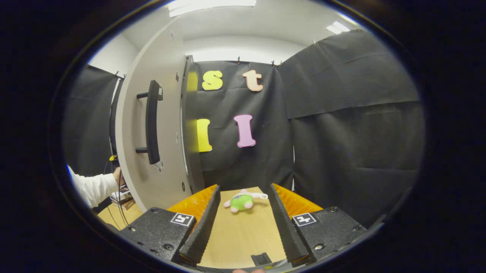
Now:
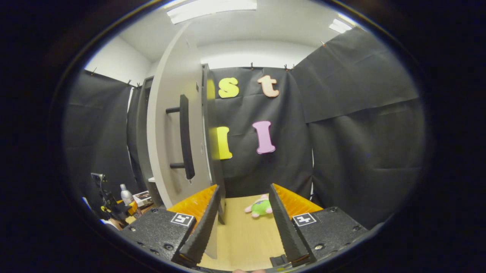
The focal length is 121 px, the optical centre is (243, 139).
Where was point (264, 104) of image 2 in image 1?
[247, 98]
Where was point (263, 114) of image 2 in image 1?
[245, 108]
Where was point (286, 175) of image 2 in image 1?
[267, 170]
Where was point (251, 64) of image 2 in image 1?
[238, 58]
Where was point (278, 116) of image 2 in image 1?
[260, 111]
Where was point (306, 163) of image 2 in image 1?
[287, 158]
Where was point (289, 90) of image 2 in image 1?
[274, 86]
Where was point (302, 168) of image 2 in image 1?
[283, 164]
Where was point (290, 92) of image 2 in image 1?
[275, 88]
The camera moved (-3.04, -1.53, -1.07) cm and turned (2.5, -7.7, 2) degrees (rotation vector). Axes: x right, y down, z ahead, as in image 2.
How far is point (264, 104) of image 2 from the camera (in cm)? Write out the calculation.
Same point in image 1: (247, 98)
Lens distortion: too large to triangulate
Estimated depth ≈ 103.0 cm
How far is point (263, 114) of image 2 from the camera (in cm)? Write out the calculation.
Same point in image 1: (245, 108)
Lens distortion: too large to triangulate
Estimated depth ≈ 102.4 cm
